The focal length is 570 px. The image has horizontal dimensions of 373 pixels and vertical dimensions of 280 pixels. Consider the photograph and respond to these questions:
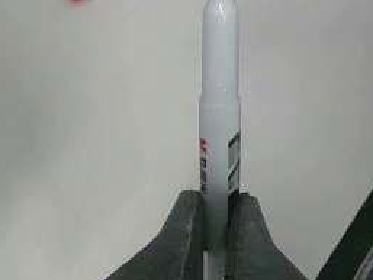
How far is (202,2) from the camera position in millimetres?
321

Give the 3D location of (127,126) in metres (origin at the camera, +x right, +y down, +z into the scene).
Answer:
(-0.029, -0.006, 0.286)

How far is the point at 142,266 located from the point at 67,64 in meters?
0.195

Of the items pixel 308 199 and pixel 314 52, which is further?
pixel 314 52

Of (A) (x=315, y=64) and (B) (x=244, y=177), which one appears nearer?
(B) (x=244, y=177)

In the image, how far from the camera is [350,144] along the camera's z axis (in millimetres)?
355

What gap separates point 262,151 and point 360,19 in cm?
13.2

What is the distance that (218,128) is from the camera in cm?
13.0

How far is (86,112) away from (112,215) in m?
0.050

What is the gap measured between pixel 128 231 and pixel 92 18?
4.19 inches

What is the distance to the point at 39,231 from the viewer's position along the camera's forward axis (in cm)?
25.7

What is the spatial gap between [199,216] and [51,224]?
14.9 centimetres

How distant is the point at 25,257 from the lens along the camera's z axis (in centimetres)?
25.2

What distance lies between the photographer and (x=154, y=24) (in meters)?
0.304

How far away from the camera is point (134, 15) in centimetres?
29.9

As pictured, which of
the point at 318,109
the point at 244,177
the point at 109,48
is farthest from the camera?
the point at 318,109

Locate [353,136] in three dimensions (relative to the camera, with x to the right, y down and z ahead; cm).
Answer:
(10.8, -0.2, 35.8)

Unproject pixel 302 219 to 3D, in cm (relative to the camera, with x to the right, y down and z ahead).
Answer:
(6.8, 4.7, 32.7)

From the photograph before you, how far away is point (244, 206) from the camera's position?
13.1 centimetres

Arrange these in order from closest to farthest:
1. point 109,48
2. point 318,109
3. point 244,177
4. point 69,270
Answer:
point 69,270
point 109,48
point 244,177
point 318,109

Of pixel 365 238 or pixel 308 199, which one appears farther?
pixel 365 238

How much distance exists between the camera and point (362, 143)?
36.1 centimetres

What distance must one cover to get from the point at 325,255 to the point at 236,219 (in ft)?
0.743
